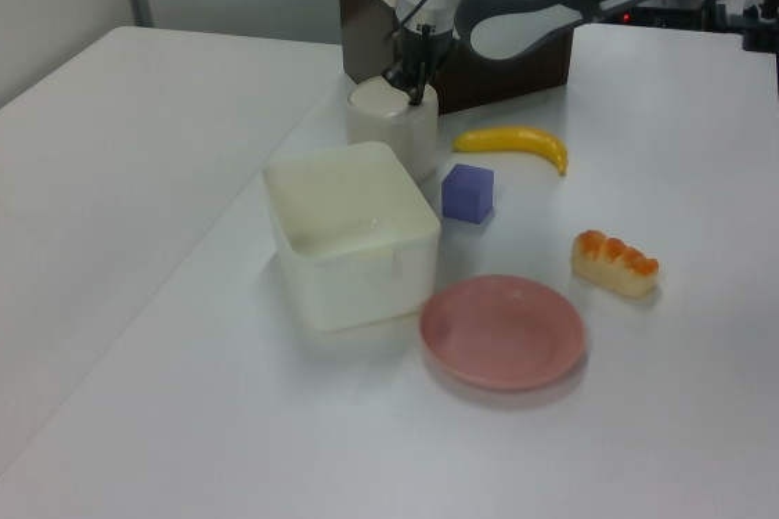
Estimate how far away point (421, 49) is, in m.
1.124
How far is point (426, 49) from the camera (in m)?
1.122
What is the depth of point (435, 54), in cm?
113.6
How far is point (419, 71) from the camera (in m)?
1.186
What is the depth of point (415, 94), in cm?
125.3
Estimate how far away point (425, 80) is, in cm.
123.1
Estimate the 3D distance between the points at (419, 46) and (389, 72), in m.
0.071
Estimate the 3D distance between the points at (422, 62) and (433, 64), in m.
0.035
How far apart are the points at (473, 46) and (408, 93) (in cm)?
28.7
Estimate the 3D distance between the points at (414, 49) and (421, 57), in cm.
1.7
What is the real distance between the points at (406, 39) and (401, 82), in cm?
7.8
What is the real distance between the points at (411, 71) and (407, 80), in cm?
3.4
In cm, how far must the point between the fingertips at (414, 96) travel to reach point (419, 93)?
1.6
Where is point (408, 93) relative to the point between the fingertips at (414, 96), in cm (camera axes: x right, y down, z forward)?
-1.0, -0.1, -2.0
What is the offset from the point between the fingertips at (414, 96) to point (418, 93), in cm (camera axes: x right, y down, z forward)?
0.4, 0.0, -2.3
